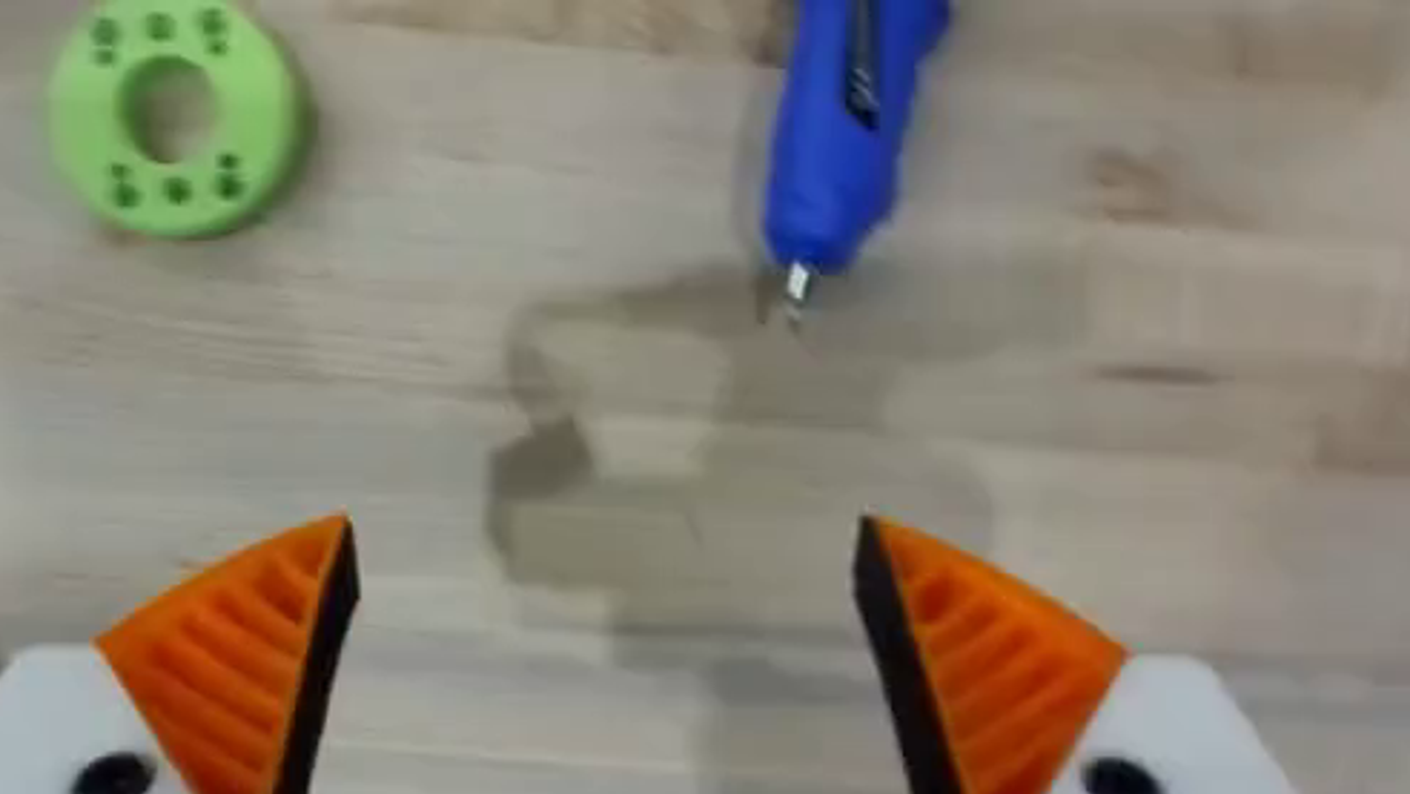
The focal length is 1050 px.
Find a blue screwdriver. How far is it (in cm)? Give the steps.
Position in the image: (864, 41)
Edges: (774, 144), (898, 168)
Span in the image = √((898 - 774)² + (168 - 144)²) = 126 px
Physical span ≈ 4.4 cm
Depth = focal length × physical span / span in the image = 1050 × 4.4 / 126 = 36.7 cm
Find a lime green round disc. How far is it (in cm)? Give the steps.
Position in the image: (196, 196)
Edges: (50, 118), (310, 118)
Span in the image = 310 - 50 = 260 px
Physical span ≈ 9.3 cm
Depth = focal length × physical span / span in the image = 1050 × 9.3 / 260 = 37.6 cm
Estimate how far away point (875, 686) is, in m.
0.426
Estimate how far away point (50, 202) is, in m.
0.402
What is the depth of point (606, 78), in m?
0.399
